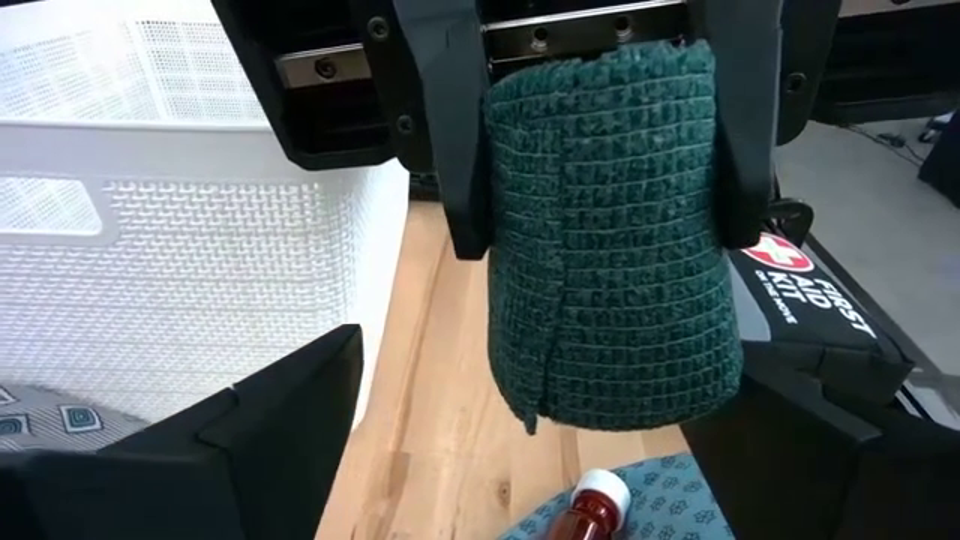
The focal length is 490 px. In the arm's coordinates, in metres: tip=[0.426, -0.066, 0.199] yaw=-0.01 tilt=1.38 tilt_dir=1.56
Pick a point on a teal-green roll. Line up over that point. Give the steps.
Teal-green roll: at (614, 231)
Where the gripper would land: below the image
Error right in the image ≈ 0.009 m
Error up in the image ≈ -0.017 m, ignoring height (the point only appears above the landing spot because of the viewpoint)
Image right, in the arm's axes = (cos(yaw), sin(yaw)) = (cos(-0.01), sin(-0.01)) = (1.000, -0.010)
Image up, in the arm's axes = (-sin(yaw), cos(yaw)) = (0.010, 1.000)
Move = error right * image right + error up * image up = 0.009 * (1.000, -0.010) + (-0.017) * (0.010, 1.000) = (0.009, -0.017) m
Target = tip + move = (0.426, -0.066) + (0.009, -0.017) = (0.435, -0.083) m
Distance to move = sqrt(0.009^2 + (-0.017)^2) = 0.019 m
Lined up before moving (within 0.02 m)? 0.019 < 0.02, so yes
